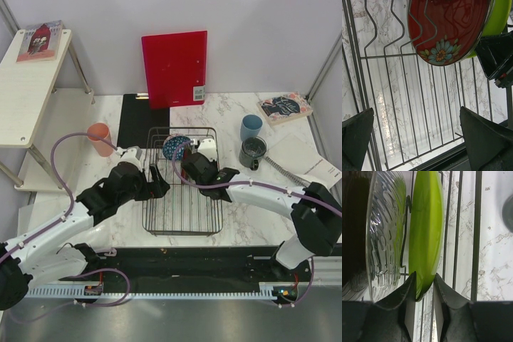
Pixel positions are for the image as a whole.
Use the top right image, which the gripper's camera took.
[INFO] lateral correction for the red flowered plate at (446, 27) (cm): 4.5 to the right
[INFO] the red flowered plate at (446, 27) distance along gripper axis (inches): 5.4
